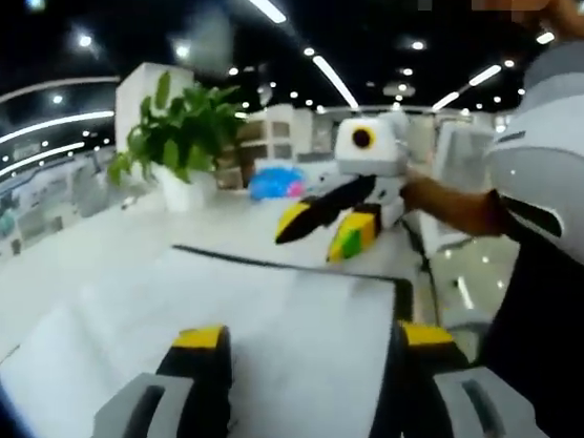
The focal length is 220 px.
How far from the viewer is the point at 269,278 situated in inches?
8.26

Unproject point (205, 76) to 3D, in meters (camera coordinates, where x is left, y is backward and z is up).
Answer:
(1.731, -3.457, 2.754)

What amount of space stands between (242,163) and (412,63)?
167.05 inches

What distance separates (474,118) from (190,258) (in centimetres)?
609.6

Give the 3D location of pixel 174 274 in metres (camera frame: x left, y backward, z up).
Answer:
(0.137, -0.230, -0.063)

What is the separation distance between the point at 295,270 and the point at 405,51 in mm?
4242

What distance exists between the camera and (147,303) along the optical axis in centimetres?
17.7

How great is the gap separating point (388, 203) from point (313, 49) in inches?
157.43

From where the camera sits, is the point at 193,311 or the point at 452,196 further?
the point at 452,196

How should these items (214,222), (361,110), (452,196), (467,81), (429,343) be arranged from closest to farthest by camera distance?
(429,343) → (452,196) → (214,222) → (467,81) → (361,110)

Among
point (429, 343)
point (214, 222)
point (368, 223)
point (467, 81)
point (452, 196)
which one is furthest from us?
point (467, 81)

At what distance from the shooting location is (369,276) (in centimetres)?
19.3

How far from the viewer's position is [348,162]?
25.4 centimetres

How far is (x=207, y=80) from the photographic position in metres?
3.619

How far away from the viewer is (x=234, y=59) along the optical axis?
124.42 inches

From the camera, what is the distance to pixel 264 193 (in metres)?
0.516

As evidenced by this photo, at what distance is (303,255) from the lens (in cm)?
25.0

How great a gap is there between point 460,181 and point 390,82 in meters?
4.376

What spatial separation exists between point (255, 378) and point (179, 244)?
0.270 m

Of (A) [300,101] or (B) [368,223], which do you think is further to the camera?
(A) [300,101]

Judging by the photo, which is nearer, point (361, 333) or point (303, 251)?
point (361, 333)

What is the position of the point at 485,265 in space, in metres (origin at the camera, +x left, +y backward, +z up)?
(-1.513, -1.236, -0.360)

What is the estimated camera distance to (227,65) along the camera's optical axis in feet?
10.786
